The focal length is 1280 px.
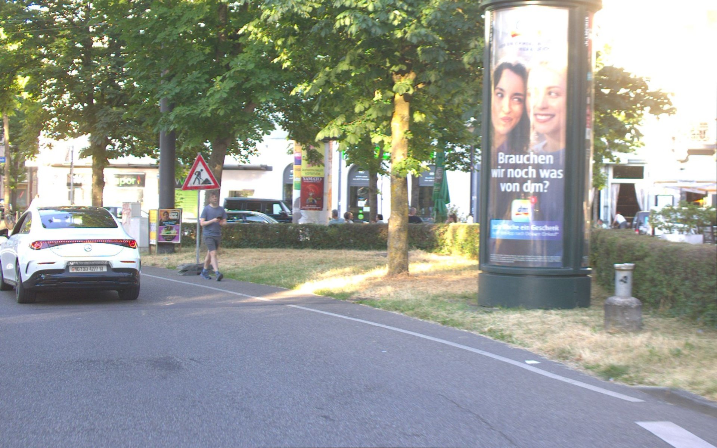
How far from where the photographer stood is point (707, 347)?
468 inches

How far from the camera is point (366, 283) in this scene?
71.3ft

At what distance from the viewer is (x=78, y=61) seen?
36023mm

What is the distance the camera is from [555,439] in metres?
8.31

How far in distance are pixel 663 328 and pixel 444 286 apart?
23.2ft

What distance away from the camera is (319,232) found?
120ft

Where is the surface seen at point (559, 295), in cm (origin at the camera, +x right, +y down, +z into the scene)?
(268, 100, 1680)

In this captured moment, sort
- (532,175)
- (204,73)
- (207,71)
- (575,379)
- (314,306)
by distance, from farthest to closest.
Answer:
(207,71)
(204,73)
(314,306)
(532,175)
(575,379)

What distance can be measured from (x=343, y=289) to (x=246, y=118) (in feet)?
30.1

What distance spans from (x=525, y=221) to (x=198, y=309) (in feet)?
15.9

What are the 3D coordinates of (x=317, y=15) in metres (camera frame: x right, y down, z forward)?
(-0.57, -2.99, 18.84)

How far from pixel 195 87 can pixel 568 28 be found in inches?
544

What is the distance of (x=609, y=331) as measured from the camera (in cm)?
1394

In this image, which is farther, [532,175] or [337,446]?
[532,175]

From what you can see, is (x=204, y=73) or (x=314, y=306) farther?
(x=204, y=73)

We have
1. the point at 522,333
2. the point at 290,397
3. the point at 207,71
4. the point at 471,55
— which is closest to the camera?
the point at 290,397

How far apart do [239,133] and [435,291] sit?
11.8 meters

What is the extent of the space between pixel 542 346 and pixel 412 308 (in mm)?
4661

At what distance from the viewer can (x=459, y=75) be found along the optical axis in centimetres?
2032

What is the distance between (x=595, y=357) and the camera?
1195 centimetres

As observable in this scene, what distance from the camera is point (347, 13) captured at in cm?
2189

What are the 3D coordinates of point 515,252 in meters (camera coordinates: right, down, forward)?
(2.12, 0.43, 17.02)

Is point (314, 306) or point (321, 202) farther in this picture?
point (321, 202)
